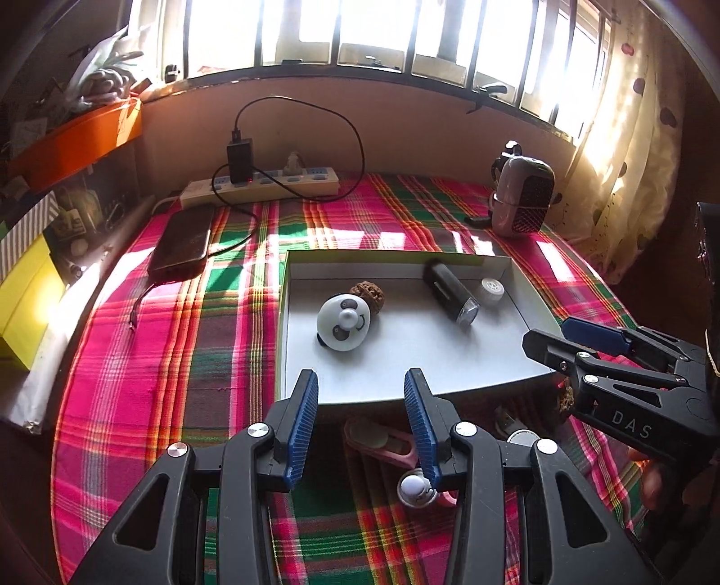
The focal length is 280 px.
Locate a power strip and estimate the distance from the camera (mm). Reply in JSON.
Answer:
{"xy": [270, 185], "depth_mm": 375}

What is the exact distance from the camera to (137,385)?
0.536 feet

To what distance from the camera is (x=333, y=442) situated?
0.163m

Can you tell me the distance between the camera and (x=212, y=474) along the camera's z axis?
0.061 m

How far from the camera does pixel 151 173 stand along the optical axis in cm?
38.9

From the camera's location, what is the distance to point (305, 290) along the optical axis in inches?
9.96

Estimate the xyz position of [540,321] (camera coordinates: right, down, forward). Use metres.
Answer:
(0.178, 0.016, 0.232)

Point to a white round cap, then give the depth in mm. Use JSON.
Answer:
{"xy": [490, 290], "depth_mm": 255}

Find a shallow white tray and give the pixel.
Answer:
(286, 315)

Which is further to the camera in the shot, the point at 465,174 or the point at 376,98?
the point at 465,174

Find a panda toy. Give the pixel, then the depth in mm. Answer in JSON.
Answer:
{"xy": [344, 321], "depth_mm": 205}

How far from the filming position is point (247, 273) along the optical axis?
0.867 ft

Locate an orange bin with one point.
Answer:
[75,145]

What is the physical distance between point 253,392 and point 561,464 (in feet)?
0.606

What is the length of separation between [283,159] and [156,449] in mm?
498

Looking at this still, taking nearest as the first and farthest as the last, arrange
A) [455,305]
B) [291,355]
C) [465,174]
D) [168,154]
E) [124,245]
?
[291,355]
[455,305]
[124,245]
[168,154]
[465,174]

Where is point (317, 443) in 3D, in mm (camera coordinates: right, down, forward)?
(-27, 88, 161)

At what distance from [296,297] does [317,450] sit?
136 millimetres

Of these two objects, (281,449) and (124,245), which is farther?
(124,245)

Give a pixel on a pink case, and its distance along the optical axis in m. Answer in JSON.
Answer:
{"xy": [383, 443], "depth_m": 0.145}

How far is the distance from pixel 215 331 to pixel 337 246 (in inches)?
6.33

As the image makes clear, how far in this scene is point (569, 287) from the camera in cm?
31.9

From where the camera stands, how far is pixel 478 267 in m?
0.279
